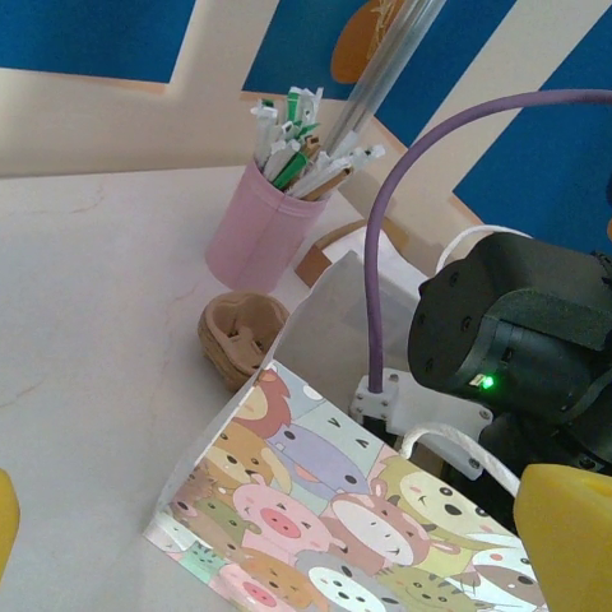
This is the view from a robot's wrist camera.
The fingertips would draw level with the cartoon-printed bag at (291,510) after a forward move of 12.8 centimeters.
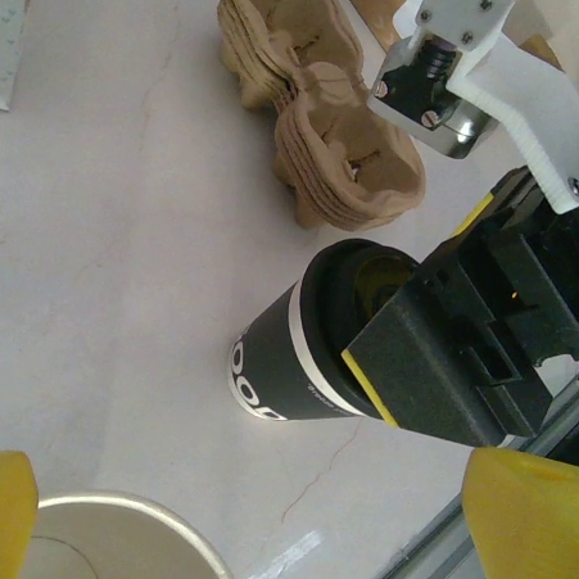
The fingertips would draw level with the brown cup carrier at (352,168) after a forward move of 34.1 centimeters.
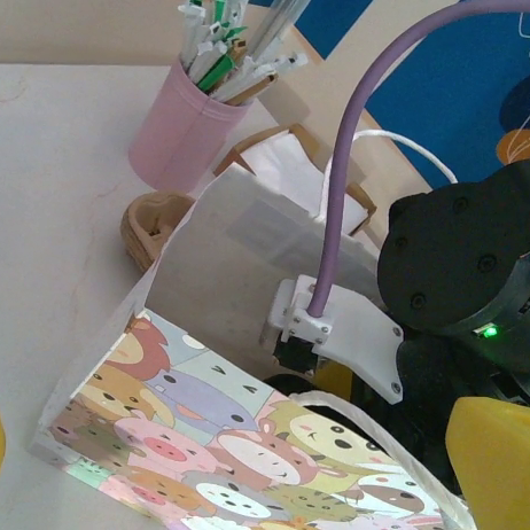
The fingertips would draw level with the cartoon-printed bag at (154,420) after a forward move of 10.4 centimeters.
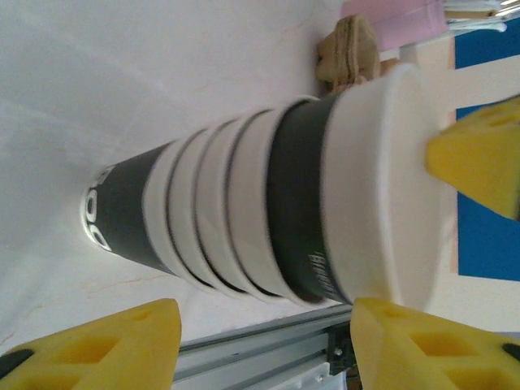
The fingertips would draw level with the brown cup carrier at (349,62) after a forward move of 38.8 centimeters.
